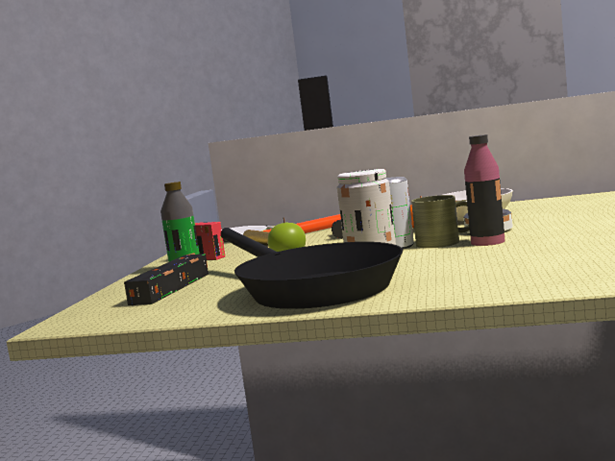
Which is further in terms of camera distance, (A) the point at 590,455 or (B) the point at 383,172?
(A) the point at 590,455

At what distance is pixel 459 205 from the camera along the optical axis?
48.39 inches

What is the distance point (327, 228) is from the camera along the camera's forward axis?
5.186 feet

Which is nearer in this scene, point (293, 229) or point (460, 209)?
point (293, 229)

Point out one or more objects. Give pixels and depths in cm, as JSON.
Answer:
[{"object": "box", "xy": [165, 279], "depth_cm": 110.0}, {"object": "mug", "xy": [436, 221], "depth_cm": 120.4}]

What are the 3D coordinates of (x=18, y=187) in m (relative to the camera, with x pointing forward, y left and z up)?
(4.278, 1.736, 0.257)

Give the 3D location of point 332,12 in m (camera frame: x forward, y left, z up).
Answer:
(5.314, -0.183, 1.632)

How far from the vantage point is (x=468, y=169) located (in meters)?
1.169

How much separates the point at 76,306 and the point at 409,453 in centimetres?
115.8

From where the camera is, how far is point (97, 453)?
2.305m

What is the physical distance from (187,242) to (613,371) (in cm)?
116.7

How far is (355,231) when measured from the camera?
1.160 metres

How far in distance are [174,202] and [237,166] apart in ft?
2.020

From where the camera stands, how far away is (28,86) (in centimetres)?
430.0

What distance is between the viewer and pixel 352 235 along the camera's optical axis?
3.824ft

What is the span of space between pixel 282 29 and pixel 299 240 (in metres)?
4.617

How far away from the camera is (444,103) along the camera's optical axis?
93.27 inches

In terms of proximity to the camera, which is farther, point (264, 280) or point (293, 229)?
point (293, 229)
